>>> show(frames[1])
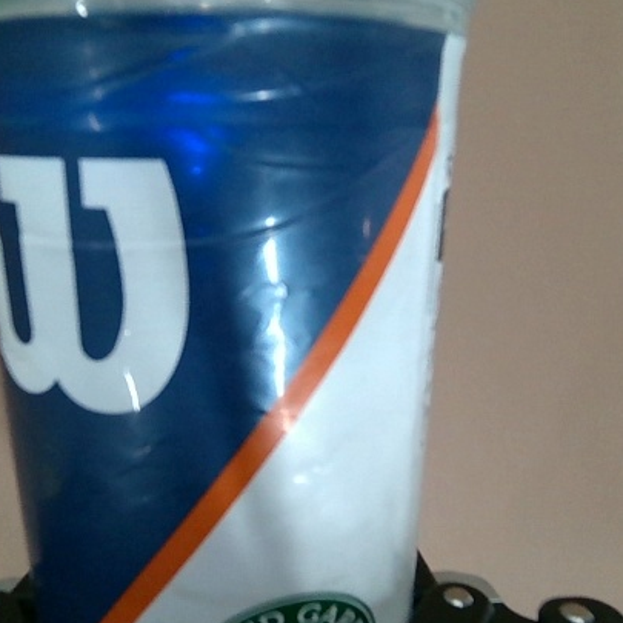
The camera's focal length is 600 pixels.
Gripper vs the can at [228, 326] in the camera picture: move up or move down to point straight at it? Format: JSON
{"result": "up"}
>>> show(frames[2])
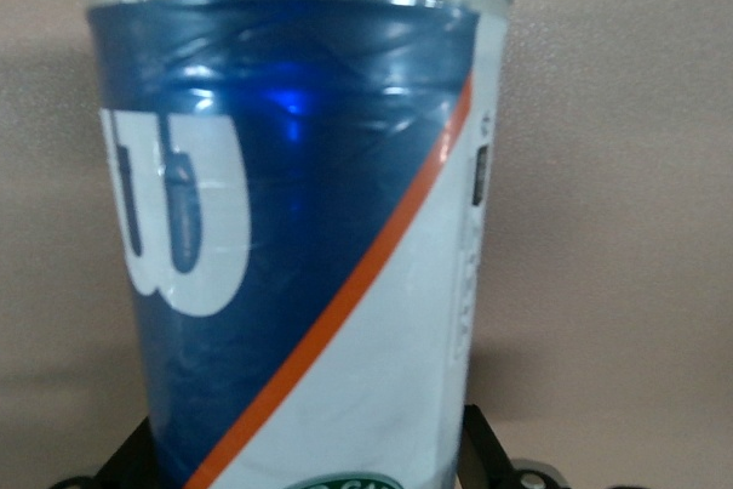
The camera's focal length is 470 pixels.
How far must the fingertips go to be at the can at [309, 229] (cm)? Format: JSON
{"result_cm": 10.7}
